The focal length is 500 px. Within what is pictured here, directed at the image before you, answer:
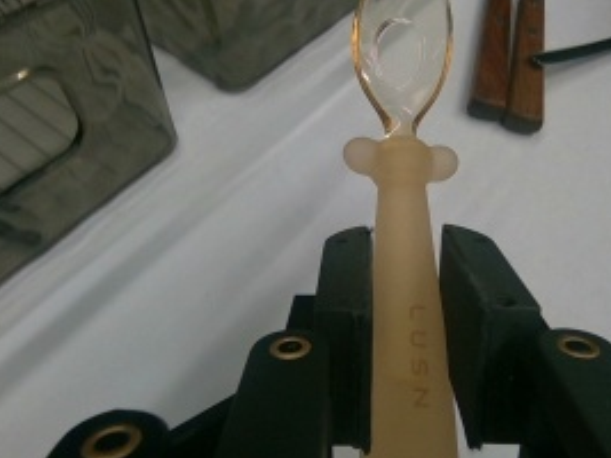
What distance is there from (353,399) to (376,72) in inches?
3.21

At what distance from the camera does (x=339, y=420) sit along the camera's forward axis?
0.243ft

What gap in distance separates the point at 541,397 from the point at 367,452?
0.085 feet

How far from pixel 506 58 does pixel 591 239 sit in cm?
9.5

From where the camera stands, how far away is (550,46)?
246 millimetres

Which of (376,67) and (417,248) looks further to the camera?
(376,67)

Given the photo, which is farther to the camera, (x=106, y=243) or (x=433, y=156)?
(x=106, y=243)

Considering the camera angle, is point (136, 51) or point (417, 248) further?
point (136, 51)

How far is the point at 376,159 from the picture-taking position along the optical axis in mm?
104

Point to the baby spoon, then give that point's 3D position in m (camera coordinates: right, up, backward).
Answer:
(406, 305), at (0.018, -0.013, -0.085)

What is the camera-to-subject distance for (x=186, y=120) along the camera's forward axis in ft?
0.712

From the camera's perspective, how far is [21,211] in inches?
6.49

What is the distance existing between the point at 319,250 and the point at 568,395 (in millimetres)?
129

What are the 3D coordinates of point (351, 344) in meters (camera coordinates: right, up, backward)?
(0.007, -0.018, -0.075)

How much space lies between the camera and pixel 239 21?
19.9 centimetres

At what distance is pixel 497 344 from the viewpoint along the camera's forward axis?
0.072 m

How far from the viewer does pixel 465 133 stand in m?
0.213

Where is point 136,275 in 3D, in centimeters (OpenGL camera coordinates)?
(-5.8, -1.6, -17.9)
